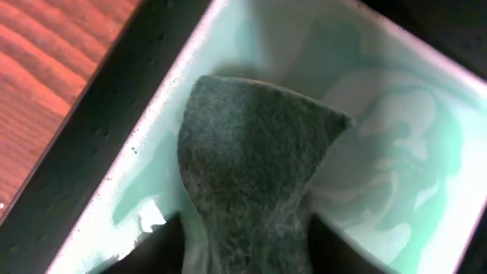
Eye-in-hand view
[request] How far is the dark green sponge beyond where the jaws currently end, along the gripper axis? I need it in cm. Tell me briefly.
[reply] Estimated 2.2 centimetres.
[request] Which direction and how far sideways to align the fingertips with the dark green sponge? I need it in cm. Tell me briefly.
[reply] Close to 0.7 centimetres right.
